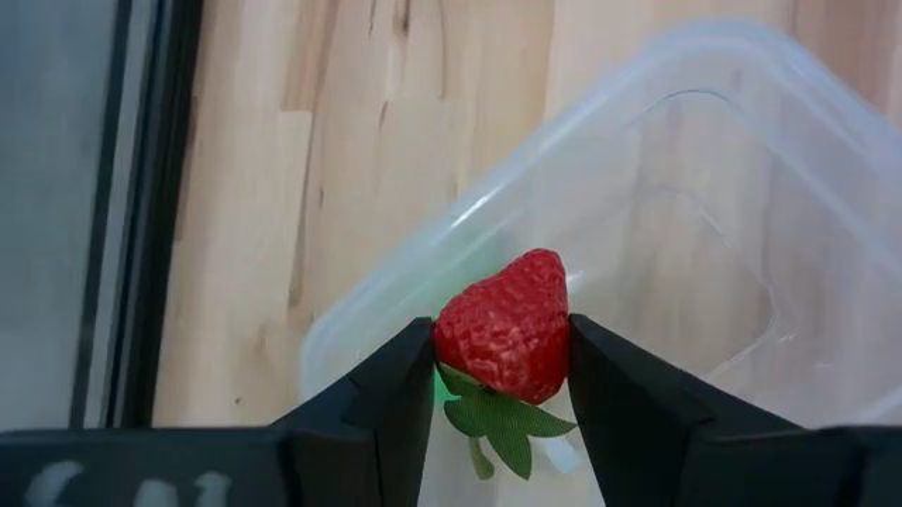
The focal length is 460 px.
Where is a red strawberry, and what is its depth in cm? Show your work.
Location: (502, 333)
Edges: (434, 326), (567, 326)
Size in pixels = 567 - 434 = 133 px
True size ≈ 2.9 cm
Distance from the camera = focal length · true size / size in pixels = 460 · 2.9 / 133 = 10.0 cm
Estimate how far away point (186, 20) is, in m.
0.294
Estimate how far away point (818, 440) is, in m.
0.039
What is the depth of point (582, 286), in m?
0.209
